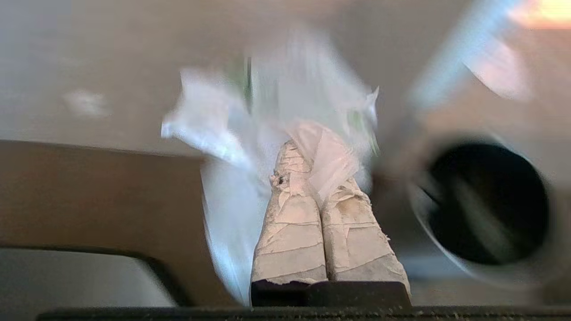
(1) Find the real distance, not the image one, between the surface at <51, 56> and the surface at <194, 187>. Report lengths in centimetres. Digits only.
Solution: 61.6
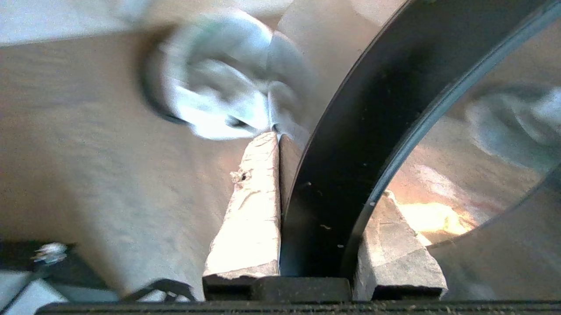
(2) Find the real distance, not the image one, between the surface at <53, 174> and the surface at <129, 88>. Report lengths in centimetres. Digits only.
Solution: 25.1
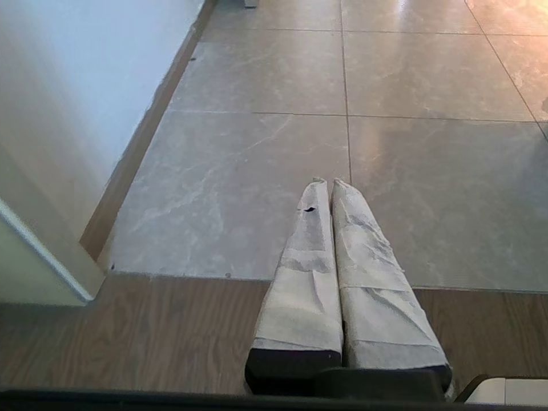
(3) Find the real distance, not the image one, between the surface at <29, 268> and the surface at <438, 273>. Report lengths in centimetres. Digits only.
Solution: 83.5
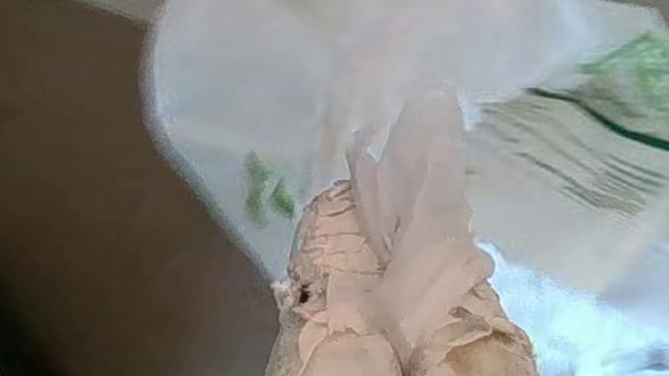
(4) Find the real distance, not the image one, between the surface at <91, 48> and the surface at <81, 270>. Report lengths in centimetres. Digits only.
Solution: 23.3
